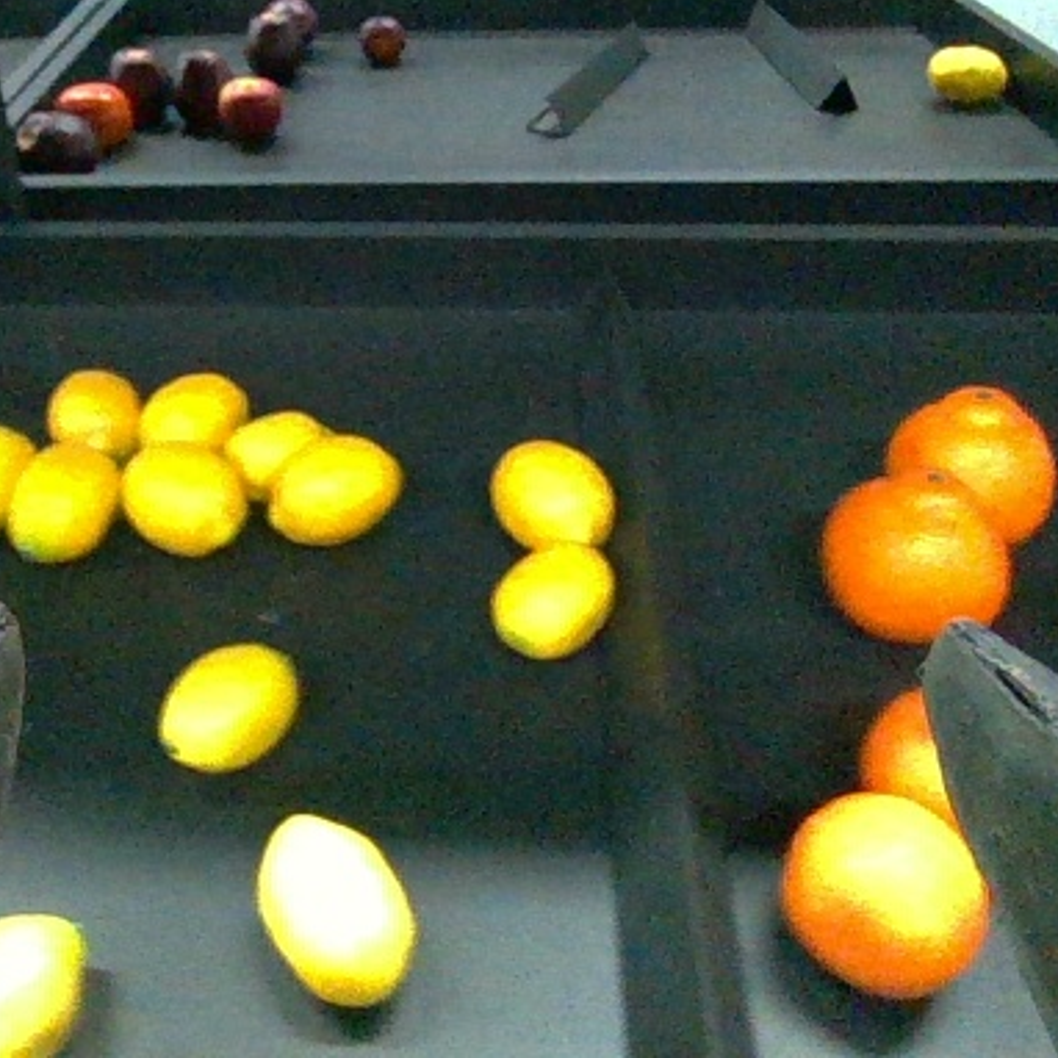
the mango seen at column 333, row 907 span (centimeters): 8.4
more distant: the lemon seen at column 231, row 704 or the mango seen at column 333, row 907: lemon
object width the mango seen at column 333, row 907 (centimeters): 5.8
